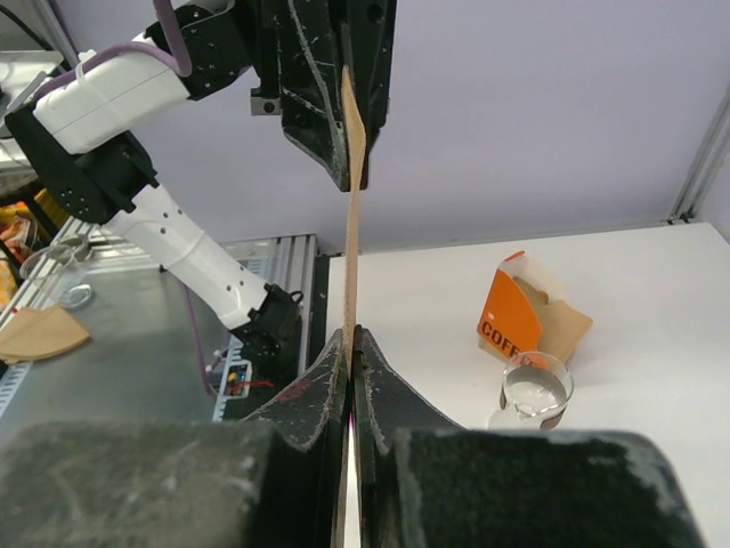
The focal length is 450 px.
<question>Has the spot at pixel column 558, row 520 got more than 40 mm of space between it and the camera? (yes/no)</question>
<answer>No.</answer>
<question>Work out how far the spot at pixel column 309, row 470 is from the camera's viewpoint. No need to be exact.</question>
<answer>44 mm.</answer>
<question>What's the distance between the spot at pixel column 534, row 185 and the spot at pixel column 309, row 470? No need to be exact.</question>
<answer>875 mm.</answer>
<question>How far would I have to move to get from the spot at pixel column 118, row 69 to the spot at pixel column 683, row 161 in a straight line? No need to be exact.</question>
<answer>900 mm.</answer>
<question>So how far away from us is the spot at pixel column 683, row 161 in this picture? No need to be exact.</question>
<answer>804 mm.</answer>
